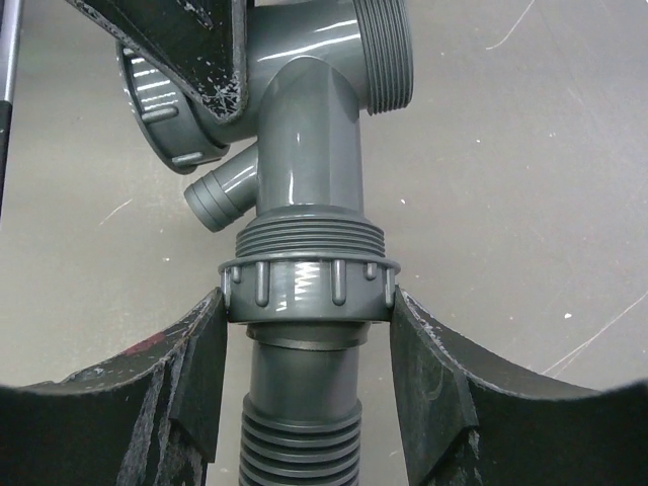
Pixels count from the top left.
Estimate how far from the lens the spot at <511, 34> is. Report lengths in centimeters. Depth: 43.2 cm.
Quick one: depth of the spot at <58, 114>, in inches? Looks like 11.4 in.
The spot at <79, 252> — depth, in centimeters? 25.9 cm.
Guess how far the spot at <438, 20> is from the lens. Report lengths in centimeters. It's roughly 41.6 cm from the lens.
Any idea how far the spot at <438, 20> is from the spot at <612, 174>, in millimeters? It's about 235 mm.
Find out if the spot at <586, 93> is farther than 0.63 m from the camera no
